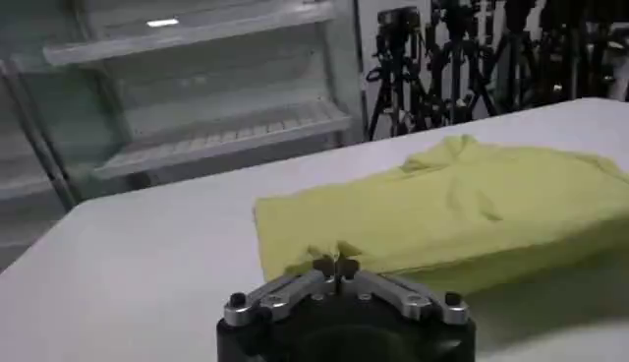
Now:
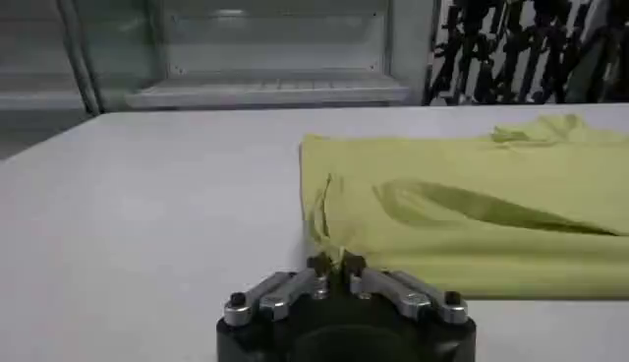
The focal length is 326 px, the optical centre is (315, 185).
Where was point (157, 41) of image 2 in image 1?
[115, 110]
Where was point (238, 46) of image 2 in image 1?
[192, 100]
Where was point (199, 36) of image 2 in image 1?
[153, 98]
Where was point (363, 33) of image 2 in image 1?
[305, 70]
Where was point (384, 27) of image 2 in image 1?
[323, 61]
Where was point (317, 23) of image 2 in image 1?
[262, 67]
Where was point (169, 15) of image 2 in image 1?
[121, 83]
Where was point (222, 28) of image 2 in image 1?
[174, 86]
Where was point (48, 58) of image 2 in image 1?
[7, 142]
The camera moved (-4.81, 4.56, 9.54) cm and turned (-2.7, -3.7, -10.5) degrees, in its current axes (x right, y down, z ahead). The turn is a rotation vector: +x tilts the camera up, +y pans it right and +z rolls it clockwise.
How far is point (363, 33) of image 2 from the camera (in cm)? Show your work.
In image 1: (305, 70)
Lens distortion: small
Corrected for the turn = (305, 70) rotated by (2.7, 3.7, 10.5) degrees = (349, 54)
Shift in y = 54 − 33 = 21 px
Pixels from centre = 54 − 185 = -131 px
Depth = (focal length × move down − pixels from centre × move ahead) / shift = (326 × 4.56 − (-131) × 9.54) / 21 = (1486.56 − (-1249.74)) / 21 = 2736.3 / 21 = 130.3 cm
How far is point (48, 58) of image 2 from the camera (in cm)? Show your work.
In image 1: (7, 142)
Lens distortion: small
Corrected for the turn = (7, 142) rotated by (2.7, 3.7, 10.5) degrees = (55, 78)
Shift in y = 78 − 58 = 20 px
Pixels from centre = 78 − 185 = -107 px
Depth = (focal length × move down − pixels from centre × move ahead) / shift = (326 × 4.56 − (-107) × 9.54) / 20 = (1486.56 − (-1020.78)) / 20 = 2507.34 / 20 = 125.4 cm
